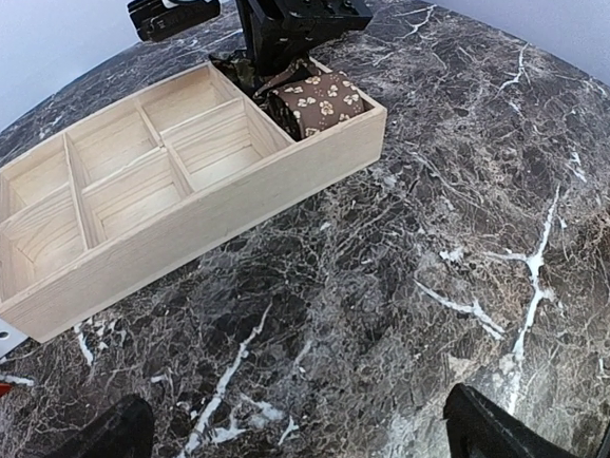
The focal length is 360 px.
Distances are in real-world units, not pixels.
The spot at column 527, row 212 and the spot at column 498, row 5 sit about 0.457m from each other.
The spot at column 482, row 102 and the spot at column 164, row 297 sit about 0.364m from each other.
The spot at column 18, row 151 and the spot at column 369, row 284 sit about 0.429m from each other.
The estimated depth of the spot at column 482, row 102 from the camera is 0.349m.
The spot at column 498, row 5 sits 0.482m from the camera.
